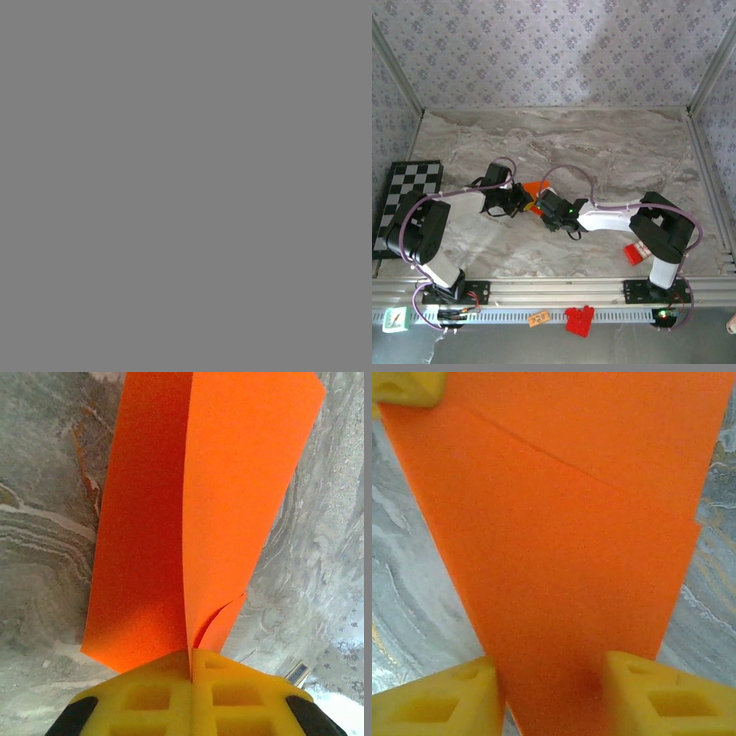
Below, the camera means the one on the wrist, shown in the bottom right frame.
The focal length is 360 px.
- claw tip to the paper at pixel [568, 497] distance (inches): 2
